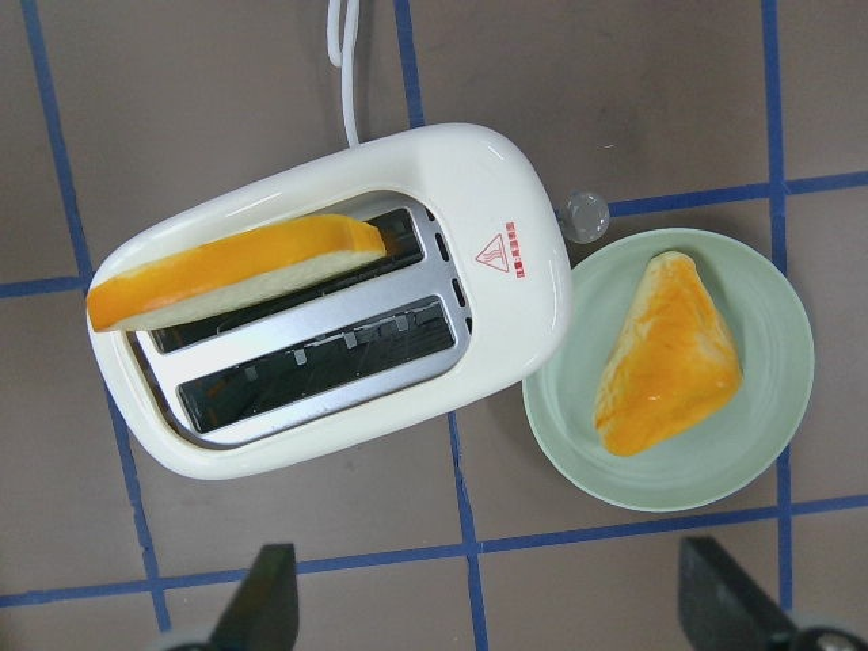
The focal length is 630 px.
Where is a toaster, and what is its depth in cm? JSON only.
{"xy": [305, 373], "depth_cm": 33.3}
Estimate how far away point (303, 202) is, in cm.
27.3
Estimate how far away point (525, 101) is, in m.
0.419
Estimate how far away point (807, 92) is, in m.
0.416
